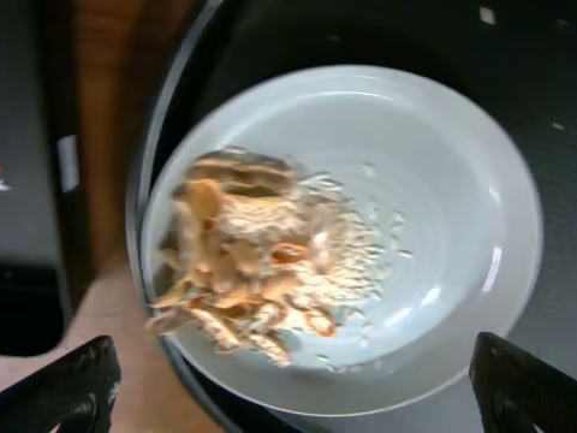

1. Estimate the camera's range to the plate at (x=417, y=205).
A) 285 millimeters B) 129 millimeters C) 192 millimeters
C)
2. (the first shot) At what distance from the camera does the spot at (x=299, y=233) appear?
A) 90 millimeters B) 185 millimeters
B)
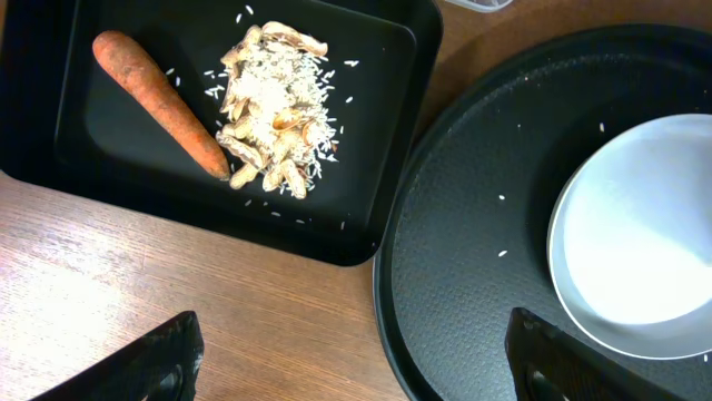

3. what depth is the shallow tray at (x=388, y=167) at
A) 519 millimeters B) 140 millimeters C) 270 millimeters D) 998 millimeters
C)
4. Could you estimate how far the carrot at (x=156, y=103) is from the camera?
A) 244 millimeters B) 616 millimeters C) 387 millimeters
A)
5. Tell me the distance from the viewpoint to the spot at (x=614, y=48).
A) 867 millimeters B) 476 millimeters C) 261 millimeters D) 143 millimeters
C)
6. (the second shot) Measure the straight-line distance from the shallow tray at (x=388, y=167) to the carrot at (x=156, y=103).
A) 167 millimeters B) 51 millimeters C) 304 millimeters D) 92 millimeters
A)
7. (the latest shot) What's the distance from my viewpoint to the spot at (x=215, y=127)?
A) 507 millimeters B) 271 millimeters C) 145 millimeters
B)
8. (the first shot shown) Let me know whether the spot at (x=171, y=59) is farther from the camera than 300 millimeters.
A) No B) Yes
A)
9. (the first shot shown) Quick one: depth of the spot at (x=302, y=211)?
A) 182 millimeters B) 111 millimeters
A)
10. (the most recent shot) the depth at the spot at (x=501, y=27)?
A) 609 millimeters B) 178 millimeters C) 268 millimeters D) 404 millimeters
C)
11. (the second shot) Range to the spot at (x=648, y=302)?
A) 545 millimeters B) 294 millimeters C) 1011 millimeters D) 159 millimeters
B)
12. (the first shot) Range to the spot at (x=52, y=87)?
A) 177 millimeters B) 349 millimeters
A)
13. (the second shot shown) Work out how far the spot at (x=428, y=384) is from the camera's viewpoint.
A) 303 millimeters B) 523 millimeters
A)
